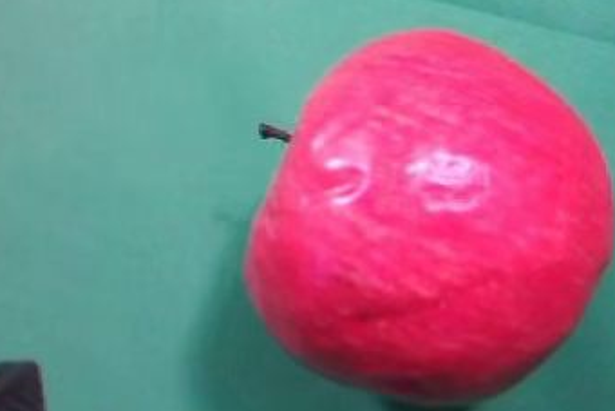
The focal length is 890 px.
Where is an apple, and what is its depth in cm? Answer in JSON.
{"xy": [431, 216], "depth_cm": 15.5}
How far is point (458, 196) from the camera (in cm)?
15.6
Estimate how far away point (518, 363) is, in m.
0.168
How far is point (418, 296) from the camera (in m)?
0.156
